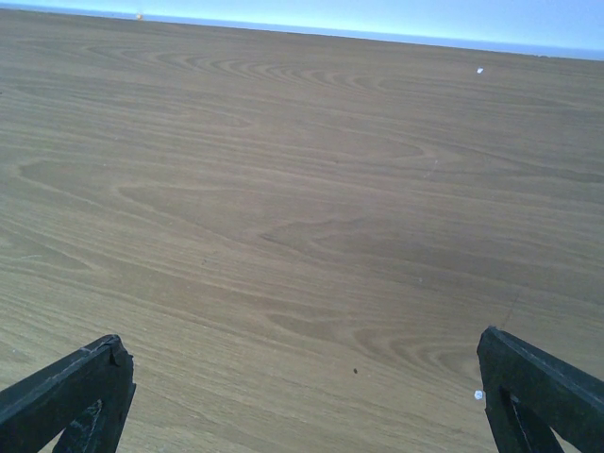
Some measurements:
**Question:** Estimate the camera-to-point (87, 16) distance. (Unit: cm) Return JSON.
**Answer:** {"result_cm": 45.4}

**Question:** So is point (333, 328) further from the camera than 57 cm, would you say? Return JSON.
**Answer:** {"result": false}

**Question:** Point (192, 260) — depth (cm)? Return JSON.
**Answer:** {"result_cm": 27.3}

